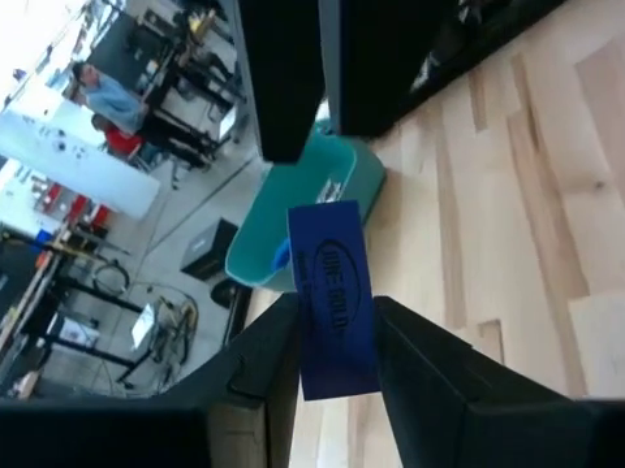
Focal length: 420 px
[request] I'm trying to tell which is farther from the camera, point (133, 285) or point (301, 87).
[reply] Point (133, 285).
[request] Answer this for the image: point (86, 264) closer to the camera than point (587, 138)?
[reply] No.
[request] Given point (326, 432) and point (37, 265), return the one closer to the camera.
[reply] Point (326, 432).
[request] Say the depth of point (74, 118).
[reply] 4.2 meters.
